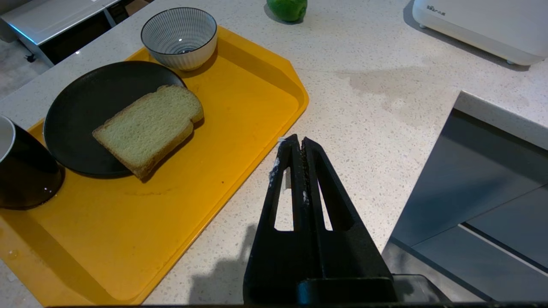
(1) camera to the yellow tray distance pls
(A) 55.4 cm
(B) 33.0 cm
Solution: (B)
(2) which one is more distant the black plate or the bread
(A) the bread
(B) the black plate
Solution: (B)
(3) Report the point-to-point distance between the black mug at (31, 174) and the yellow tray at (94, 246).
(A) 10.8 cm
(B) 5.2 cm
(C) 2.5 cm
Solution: (A)
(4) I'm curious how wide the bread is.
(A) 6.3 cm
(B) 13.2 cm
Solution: (B)
